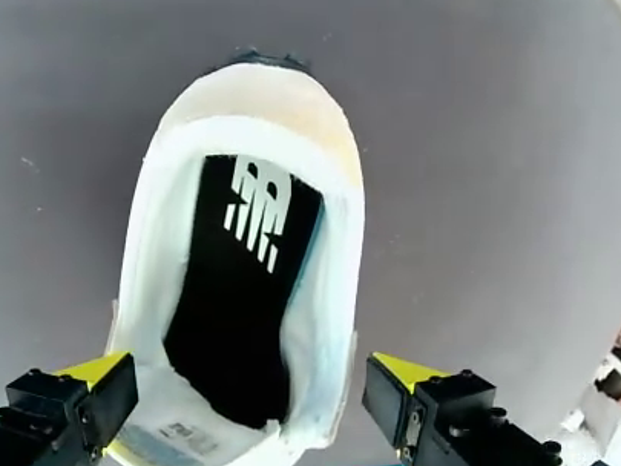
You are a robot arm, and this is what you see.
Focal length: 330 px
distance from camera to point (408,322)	9.6 inches
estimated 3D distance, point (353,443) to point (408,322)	6.3 inches
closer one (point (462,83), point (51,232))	Point (51,232)
